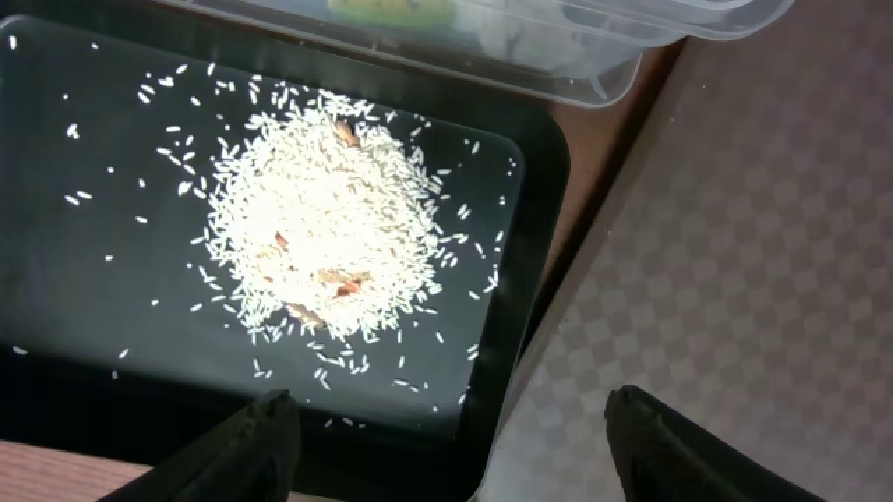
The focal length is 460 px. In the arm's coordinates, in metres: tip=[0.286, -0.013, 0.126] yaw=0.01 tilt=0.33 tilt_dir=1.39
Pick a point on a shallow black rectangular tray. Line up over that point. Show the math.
Shallow black rectangular tray: pixel (129, 419)
Where the gripper would land: (430, 283)
Offset right in the image ≈ -0.148 m
Offset up in the image ≈ -0.067 m
Image right, in the arm's axes = (cos(yaw), sin(yaw)) = (cos(0.01), sin(0.01)) = (1.000, 0.010)
Image up, in the arm's axes = (-sin(yaw), cos(yaw)) = (-0.010, 1.000)
Move = offset right × image right + offset up × image up = -0.148 × (1.000, 0.010) + (-0.067) × (-0.010, 1.000) = (-0.147, -0.068) m
New position = tip + move = (0.286, -0.013) + (-0.147, -0.068) = (0.139, -0.081) m
Distance to move = √((-0.147)² + (-0.068)²) = 0.162 m
Lined up already (within 0.02 m)? 0.162 ≥ 0.02, so no
